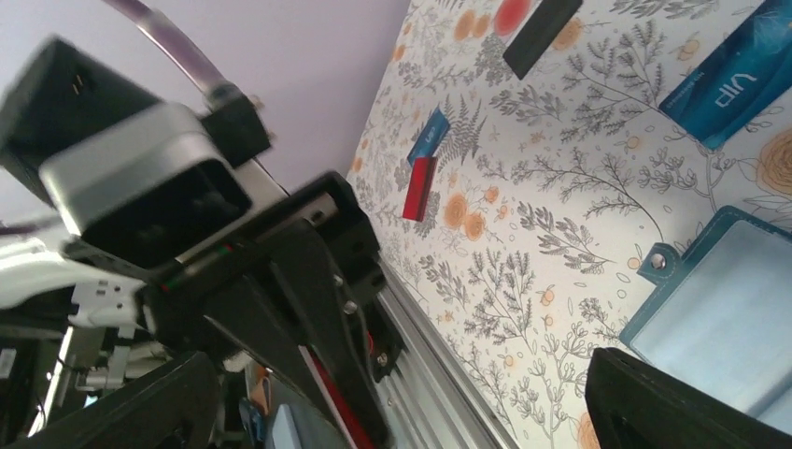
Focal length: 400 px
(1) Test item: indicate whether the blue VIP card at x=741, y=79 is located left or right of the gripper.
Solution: Right.
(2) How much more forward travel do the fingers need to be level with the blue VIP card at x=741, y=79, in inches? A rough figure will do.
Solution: 8 in.
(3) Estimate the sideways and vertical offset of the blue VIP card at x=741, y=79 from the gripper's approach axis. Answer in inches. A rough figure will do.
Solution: Right: 8 in, up: 2 in.
